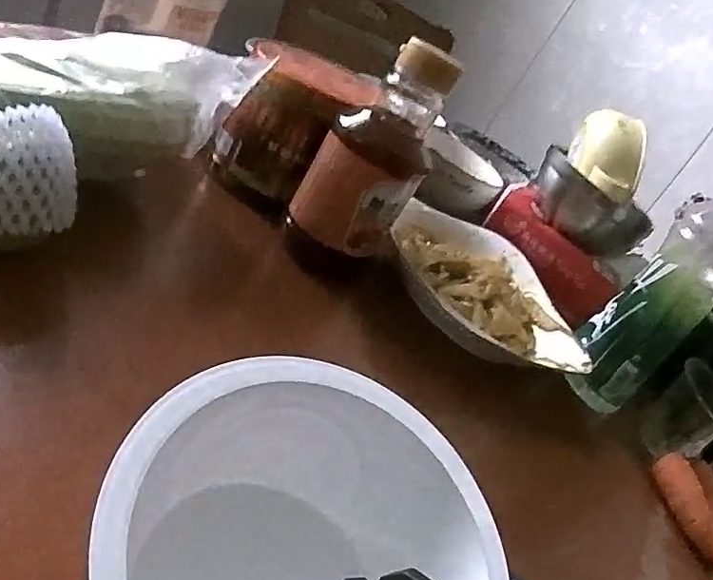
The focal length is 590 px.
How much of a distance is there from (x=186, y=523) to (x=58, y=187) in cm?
16.2

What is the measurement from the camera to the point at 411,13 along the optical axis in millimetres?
1233

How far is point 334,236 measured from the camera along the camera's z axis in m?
0.344

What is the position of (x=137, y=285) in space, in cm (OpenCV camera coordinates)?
(-10.3, -0.5, 26.6)

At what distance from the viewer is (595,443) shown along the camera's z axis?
0.400m

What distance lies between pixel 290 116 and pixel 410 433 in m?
0.255

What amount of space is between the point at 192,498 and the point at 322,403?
4.3 centimetres

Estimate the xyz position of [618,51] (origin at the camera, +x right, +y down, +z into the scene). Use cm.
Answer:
(50.9, -47.7, 97.5)

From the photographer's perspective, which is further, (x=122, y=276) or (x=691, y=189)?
(x=691, y=189)

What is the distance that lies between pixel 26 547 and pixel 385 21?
128.0 cm

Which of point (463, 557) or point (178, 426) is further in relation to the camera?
point (463, 557)

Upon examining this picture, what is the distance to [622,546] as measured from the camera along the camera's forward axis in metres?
0.325

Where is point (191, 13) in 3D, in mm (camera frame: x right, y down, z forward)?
(-116, -230, 424)

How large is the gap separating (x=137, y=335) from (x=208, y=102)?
0.144 meters

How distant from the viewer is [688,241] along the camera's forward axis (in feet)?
1.245

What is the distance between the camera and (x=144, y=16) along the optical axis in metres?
0.410

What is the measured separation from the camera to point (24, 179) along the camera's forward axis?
0.211 m

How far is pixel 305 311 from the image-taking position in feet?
1.048

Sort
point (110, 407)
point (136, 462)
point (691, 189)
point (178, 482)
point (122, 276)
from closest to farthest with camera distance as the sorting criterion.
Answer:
point (136, 462)
point (178, 482)
point (110, 407)
point (122, 276)
point (691, 189)

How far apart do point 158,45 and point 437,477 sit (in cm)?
28.1

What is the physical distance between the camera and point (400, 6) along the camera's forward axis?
3.986ft

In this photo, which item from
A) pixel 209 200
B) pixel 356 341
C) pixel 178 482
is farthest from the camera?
pixel 209 200

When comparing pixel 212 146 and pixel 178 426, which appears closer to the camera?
pixel 178 426
